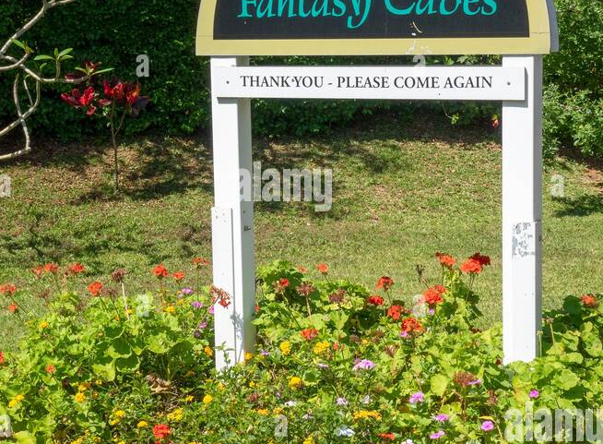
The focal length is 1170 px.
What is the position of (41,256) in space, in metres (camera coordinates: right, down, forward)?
(-2.28, 0.30, 10.18)

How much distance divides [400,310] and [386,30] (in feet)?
4.84

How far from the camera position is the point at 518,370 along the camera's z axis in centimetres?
511

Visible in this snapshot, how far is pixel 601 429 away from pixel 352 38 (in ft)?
7.17

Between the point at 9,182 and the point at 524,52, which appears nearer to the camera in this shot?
the point at 524,52

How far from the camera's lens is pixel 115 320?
594 cm

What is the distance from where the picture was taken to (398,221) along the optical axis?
11839 mm

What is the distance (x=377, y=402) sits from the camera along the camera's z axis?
5282mm

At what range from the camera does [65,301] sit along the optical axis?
642cm

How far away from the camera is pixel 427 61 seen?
1539cm

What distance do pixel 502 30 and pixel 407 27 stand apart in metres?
0.45

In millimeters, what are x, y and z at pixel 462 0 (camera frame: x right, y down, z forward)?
(741, -1020, 5407)

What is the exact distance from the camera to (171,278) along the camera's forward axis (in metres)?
9.21

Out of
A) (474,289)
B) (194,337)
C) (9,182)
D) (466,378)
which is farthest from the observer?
(9,182)

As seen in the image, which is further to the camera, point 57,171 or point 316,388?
point 57,171

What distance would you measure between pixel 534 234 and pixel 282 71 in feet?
4.91

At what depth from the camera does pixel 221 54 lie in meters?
6.03

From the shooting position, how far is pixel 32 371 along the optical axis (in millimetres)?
5600

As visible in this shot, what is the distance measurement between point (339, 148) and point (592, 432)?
9.14m

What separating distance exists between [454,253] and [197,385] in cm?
506

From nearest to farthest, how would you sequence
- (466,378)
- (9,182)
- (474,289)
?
(466,378)
(474,289)
(9,182)

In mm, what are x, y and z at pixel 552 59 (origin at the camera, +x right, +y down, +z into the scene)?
(2770, -1789, 12951)

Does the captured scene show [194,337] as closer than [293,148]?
Yes
